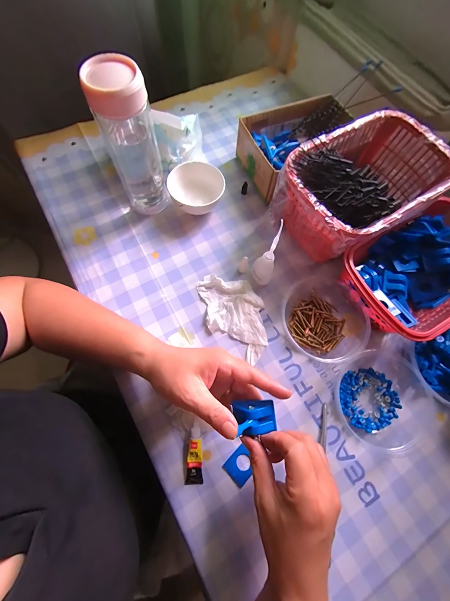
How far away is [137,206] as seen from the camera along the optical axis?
413 millimetres

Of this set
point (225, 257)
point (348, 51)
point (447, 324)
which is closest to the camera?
point (447, 324)

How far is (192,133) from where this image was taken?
1.282 ft

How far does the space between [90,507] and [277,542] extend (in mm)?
157

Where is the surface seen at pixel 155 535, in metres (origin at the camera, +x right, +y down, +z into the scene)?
(-0.113, 0.383, 0.401)

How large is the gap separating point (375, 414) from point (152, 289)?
34.7 centimetres

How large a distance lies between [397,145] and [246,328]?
370 millimetres

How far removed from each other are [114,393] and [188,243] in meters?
0.327

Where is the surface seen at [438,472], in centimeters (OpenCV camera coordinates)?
(26.2, 21.1, 30.3)

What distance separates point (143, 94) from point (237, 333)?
29.9cm

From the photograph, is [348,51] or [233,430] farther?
[348,51]

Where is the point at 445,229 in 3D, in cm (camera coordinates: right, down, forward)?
(31.7, -10.2, 35.4)

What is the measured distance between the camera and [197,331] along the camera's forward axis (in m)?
0.353

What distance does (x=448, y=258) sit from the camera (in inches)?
13.66

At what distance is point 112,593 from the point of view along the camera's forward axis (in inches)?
7.37

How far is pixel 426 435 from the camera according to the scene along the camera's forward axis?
31.7 cm

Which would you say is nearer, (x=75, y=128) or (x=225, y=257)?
(x=225, y=257)

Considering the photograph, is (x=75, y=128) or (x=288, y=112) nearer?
(x=288, y=112)

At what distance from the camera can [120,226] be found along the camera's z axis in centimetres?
39.8

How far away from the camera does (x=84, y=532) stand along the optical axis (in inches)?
7.65

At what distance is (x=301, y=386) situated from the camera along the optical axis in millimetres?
333

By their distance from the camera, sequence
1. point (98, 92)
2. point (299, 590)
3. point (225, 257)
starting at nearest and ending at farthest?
point (299, 590)
point (98, 92)
point (225, 257)

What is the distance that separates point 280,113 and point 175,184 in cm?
21.7
